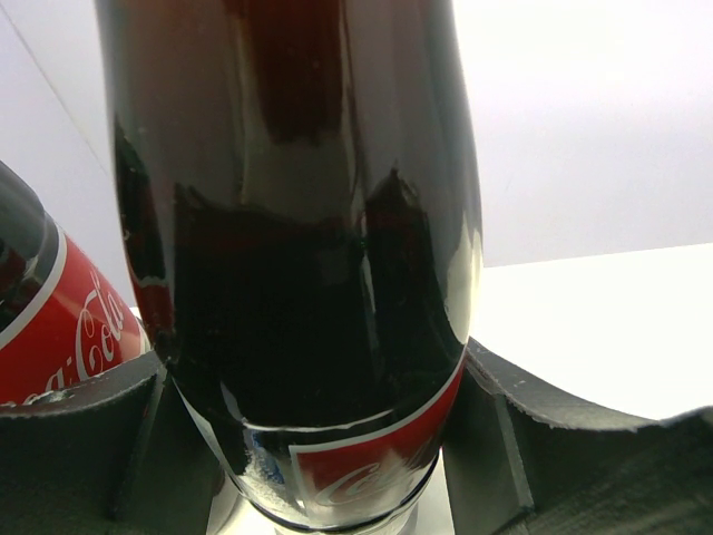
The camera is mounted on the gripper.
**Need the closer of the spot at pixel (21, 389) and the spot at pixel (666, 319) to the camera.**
the spot at pixel (21, 389)

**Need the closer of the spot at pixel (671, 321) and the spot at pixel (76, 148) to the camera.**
the spot at pixel (671, 321)

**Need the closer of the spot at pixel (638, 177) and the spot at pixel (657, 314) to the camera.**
the spot at pixel (657, 314)

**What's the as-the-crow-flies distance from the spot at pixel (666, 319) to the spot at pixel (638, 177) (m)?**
about 0.175 m

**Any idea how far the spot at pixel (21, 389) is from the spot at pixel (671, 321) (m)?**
about 0.325 m

